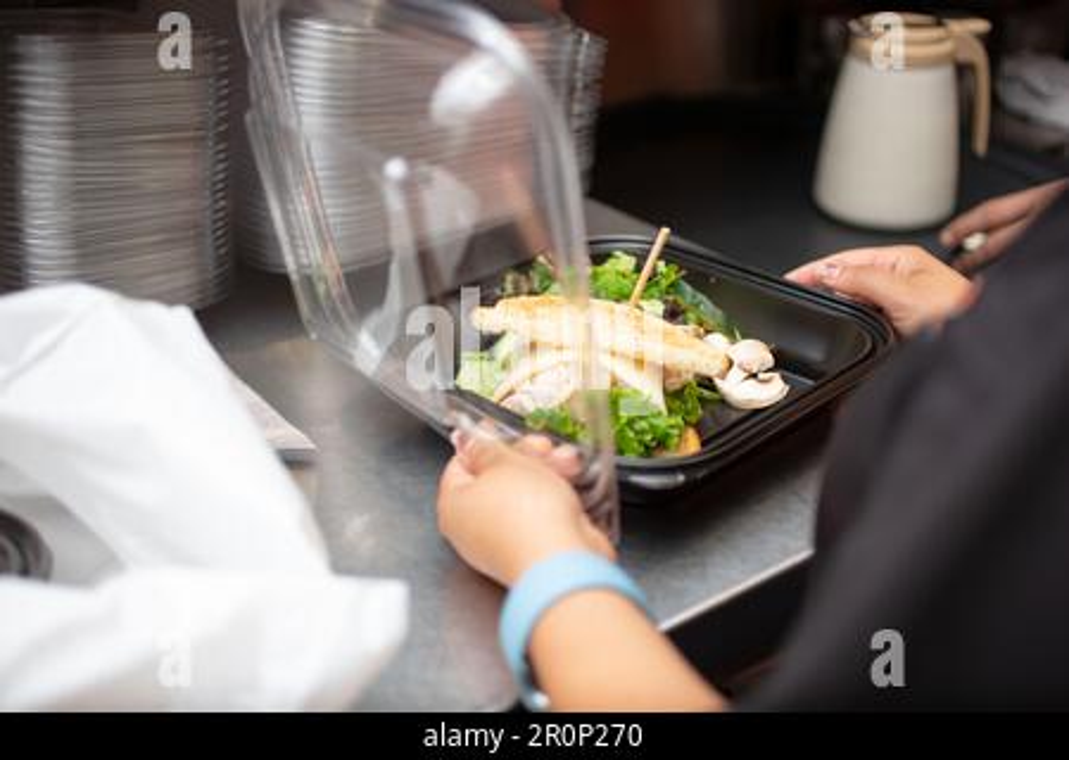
Question: How far is the black takeout container at (x=768, y=317) from me, looking through this camera? Roughly is fine. Answer in a sentence.
Answer: It's about 1.22 meters away.

Question: Can you tell how far the blue wristband at (x=549, y=594) is from the camera? Roughly is fine. Tell me briefly.
Answer: Close to 0.93 meters.

Question: Determine the additional camera distance of the white carafe at (x=901, y=122) over the chicken strip at (x=606, y=331). Roughly is fine. Tell me briefly.
Answer: by 0.32 meters

Question: Tell me how far into the scene the spot at (x=901, y=269) sits, measured from the camera. Roughly is fine. Tell me briefly.
Answer: Maybe 1.23 meters.

Question: Does the spot at (x=725, y=119) sit beyond the 3 meters mark from the camera? Yes or no?
Answer: No

Question: How far is it from the chicken strip at (x=606, y=331) over to the white carafe at (x=901, y=122)? Roughly is fine. Answer in a sentence.
Answer: My estimate is 0.42 meters.

